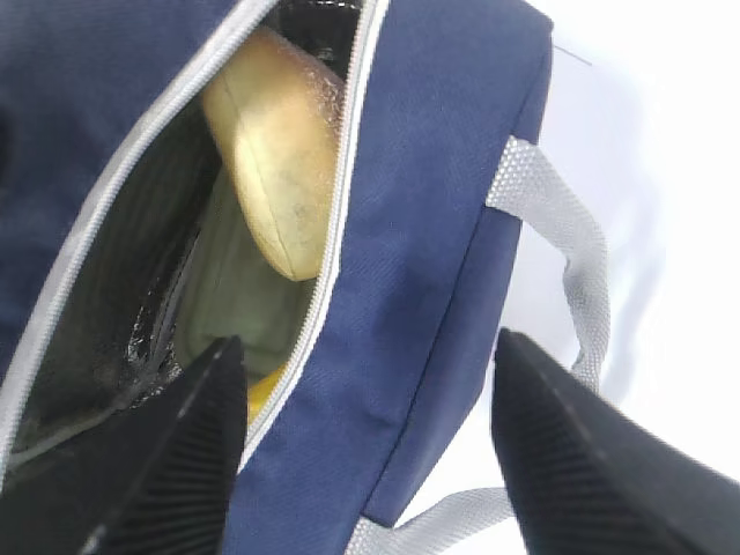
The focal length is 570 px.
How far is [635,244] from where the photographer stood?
29.1 centimetres

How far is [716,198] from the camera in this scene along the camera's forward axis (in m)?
0.280

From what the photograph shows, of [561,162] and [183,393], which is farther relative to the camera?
[561,162]

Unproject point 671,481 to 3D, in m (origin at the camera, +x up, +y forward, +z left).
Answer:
(-0.027, 0.069, -0.036)

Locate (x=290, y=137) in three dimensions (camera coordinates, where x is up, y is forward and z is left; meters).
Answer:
(0.044, 0.211, 0.030)

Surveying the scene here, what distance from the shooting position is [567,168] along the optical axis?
1.032 ft

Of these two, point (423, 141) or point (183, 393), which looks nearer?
point (183, 393)

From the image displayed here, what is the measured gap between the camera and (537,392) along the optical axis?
3.73 inches

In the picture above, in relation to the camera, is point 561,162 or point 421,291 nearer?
point 421,291

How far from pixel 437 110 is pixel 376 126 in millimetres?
17

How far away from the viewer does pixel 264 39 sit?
8.34 inches

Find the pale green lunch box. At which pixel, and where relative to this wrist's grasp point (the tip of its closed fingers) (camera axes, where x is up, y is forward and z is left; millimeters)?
(237, 289), offset (8, 174, 69)

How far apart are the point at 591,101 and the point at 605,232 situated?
7.6cm

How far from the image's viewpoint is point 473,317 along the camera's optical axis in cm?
16.1

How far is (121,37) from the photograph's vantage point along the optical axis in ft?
0.507

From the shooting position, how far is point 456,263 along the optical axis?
15.9 centimetres

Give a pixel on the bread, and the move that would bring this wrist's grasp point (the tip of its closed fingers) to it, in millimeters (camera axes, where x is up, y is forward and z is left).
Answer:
(282,172), offset (57, 94, 33)

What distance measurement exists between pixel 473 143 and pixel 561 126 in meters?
0.190
